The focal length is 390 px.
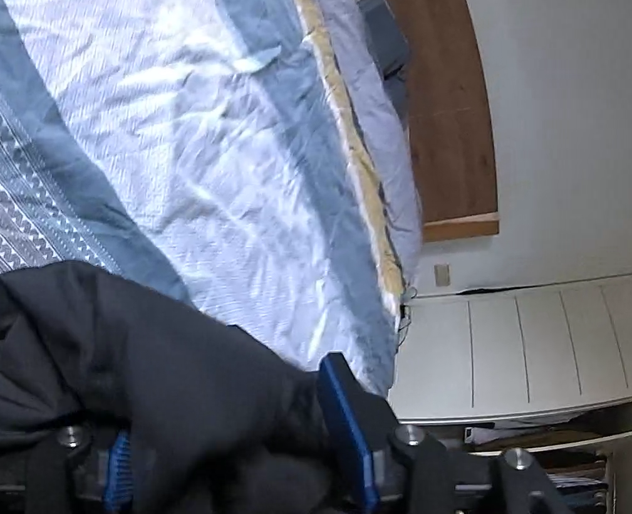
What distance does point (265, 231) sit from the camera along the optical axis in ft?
1.497

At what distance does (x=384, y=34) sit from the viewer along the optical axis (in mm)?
1168

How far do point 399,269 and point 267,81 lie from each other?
3.451ft

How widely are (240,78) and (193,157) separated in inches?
6.35

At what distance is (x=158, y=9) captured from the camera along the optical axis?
0.286 m

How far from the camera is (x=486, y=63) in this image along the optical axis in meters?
1.306

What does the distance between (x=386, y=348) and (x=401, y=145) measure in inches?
26.43

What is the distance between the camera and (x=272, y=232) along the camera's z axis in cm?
47.4

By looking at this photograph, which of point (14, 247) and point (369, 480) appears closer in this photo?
point (369, 480)

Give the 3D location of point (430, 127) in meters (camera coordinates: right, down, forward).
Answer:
(0.493, -0.528, 1.494)

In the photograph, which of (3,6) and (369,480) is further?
(3,6)

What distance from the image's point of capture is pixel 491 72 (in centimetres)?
132.6

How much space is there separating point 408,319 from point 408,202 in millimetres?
971

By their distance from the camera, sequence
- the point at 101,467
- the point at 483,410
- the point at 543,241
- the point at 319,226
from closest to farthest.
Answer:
the point at 101,467 < the point at 319,226 < the point at 483,410 < the point at 543,241

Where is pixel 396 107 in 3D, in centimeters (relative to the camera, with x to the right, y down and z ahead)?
(32.2, -55.5, 135.9)

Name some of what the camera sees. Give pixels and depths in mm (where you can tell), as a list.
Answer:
- white wardrobe [579, 340]
- dark jacket [45, 390]
- rumpled duvet [133, 44]: 255 mm
- wooden headboard [440, 44]: 1249 mm

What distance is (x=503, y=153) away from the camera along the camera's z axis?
1.562m

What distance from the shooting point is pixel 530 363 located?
1.737 m
